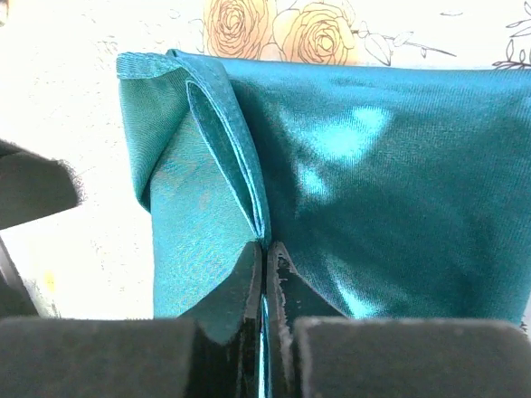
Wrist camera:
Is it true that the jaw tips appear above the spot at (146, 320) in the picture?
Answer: Yes.
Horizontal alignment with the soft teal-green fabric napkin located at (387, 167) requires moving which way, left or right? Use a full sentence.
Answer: The soft teal-green fabric napkin lies to the gripper's right.
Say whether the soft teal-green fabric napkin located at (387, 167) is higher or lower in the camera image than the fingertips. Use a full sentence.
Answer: The soft teal-green fabric napkin located at (387, 167) is higher in the camera image.
